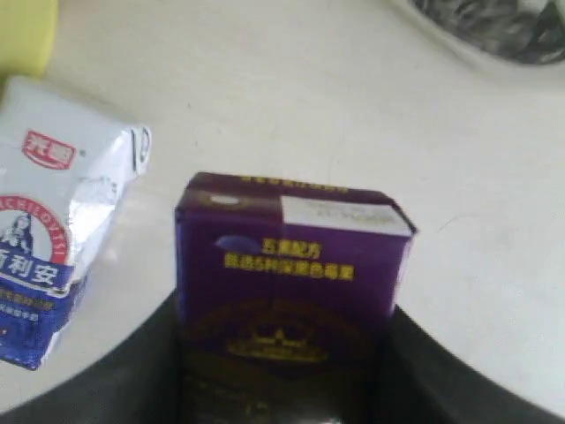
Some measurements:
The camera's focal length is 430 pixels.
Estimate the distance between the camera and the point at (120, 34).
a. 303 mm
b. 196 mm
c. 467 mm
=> b.
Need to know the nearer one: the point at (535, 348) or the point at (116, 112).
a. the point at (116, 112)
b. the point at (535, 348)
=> a.
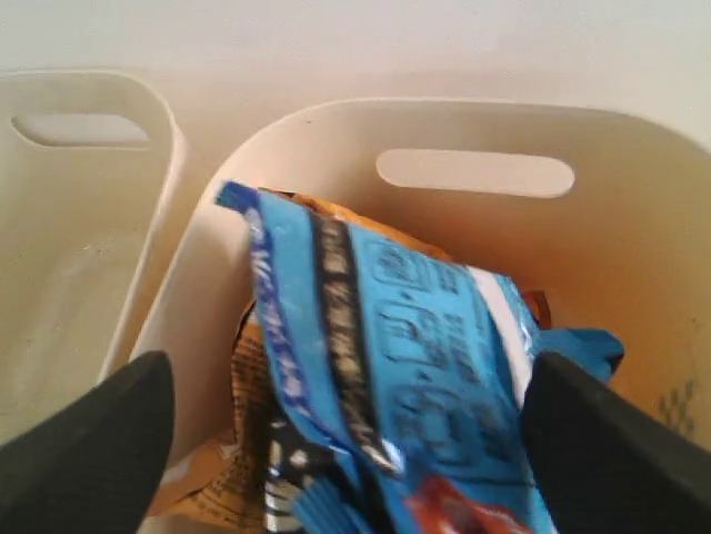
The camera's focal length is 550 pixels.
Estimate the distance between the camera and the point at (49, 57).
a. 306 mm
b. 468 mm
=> b.
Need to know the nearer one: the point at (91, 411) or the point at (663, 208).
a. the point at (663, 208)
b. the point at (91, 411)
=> b.
